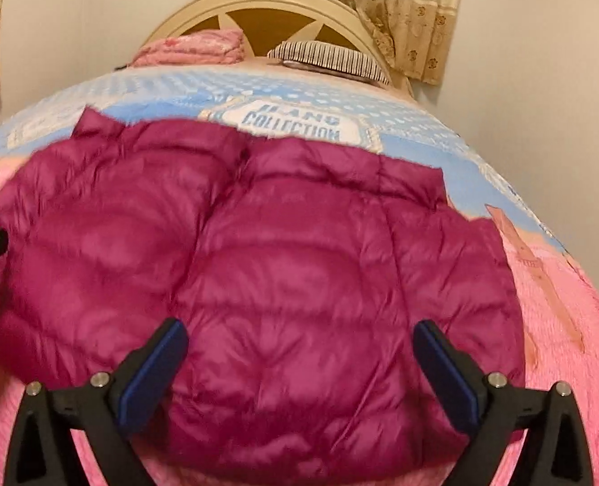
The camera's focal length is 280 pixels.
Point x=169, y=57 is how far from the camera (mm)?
Point x=169, y=57 appears at a camera distance of 1034 millimeters.
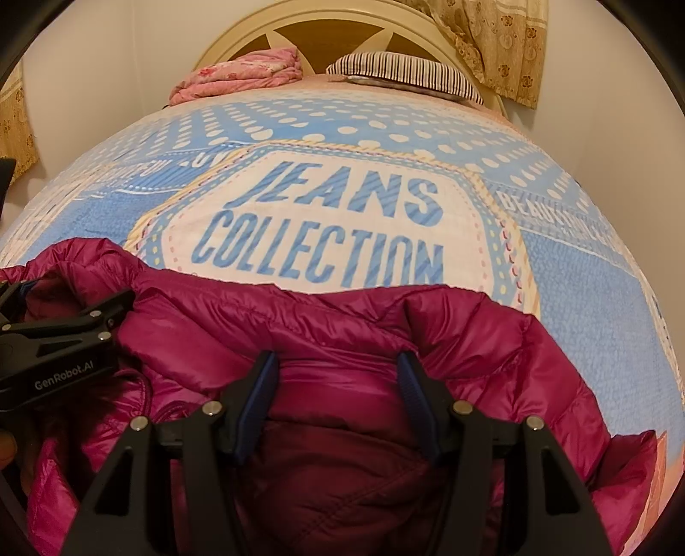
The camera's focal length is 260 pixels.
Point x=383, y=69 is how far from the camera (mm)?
Point x=383, y=69 appears at a camera distance of 748 millimeters.
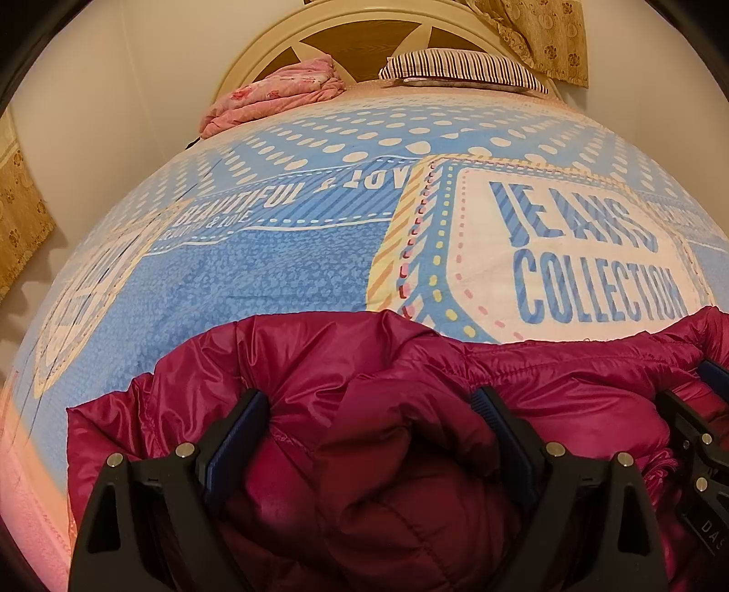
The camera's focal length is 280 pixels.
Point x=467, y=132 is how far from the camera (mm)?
Point x=467, y=132 appears at a camera distance of 319 millimeters.
